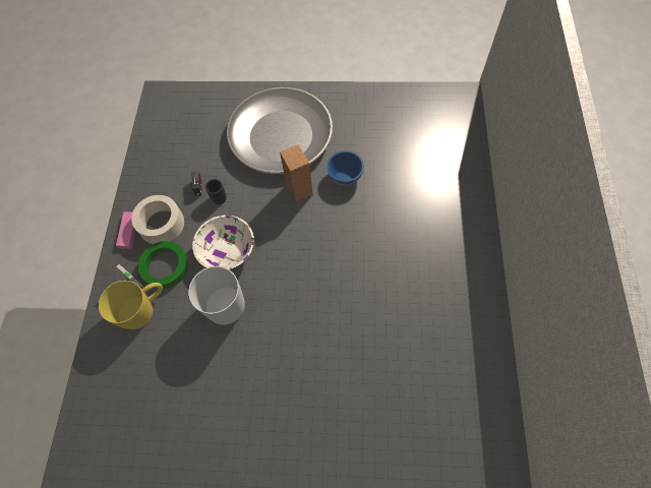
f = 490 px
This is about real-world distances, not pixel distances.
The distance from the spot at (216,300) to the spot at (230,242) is 14.3 centimeters.
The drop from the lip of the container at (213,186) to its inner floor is 5.2 centimeters.
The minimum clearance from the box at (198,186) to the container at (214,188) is 2.4 centimeters.
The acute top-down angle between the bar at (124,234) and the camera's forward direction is 6°.
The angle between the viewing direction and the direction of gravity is 25°.
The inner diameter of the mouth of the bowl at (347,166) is 8.0 centimeters.
